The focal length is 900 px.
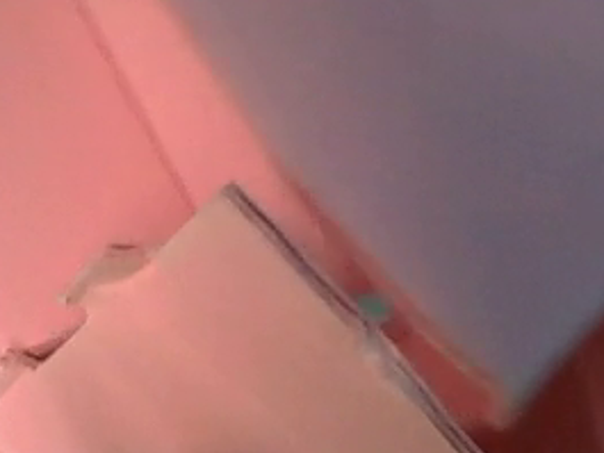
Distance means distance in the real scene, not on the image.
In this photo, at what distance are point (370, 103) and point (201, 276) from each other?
20mm

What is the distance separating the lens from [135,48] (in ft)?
0.514

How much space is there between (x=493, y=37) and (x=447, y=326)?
0.021 meters

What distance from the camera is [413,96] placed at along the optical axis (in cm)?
6.1

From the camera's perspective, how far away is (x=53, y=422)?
0.112 meters

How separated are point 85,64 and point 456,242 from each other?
115mm

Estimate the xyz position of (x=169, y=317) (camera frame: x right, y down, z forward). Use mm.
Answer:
(-11, 8, 77)

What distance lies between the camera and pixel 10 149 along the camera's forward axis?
156 millimetres

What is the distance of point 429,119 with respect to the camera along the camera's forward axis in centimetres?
6.1

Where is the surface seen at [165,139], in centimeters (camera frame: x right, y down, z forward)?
(-2.4, -1.5, 15.8)

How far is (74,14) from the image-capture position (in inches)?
6.34

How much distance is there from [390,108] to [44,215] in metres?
0.107

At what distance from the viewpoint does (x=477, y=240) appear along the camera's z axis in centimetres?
6.0

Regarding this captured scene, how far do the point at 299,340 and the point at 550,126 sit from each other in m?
0.024

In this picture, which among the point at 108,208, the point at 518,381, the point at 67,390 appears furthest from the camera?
the point at 108,208

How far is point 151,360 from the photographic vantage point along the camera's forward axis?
0.276 ft

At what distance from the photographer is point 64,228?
155mm

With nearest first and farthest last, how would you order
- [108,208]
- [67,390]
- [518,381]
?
[518,381]
[67,390]
[108,208]

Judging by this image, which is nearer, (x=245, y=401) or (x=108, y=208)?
(x=245, y=401)

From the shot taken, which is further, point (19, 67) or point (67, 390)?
point (19, 67)

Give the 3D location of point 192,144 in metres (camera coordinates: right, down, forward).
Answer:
(-0.018, -0.014, 0.153)

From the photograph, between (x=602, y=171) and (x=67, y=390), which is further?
(x=67, y=390)
